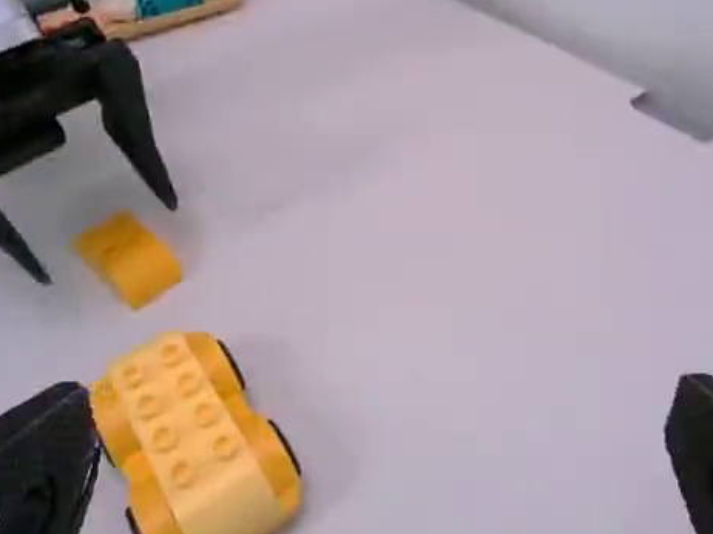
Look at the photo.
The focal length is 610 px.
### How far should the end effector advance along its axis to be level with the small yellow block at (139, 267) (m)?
0.194 m

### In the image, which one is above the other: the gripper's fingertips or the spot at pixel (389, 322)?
the spot at pixel (389, 322)

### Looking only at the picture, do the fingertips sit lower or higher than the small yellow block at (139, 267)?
lower

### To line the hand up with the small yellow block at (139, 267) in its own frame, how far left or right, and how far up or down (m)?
left: 0.127 m; down: 0.100 m

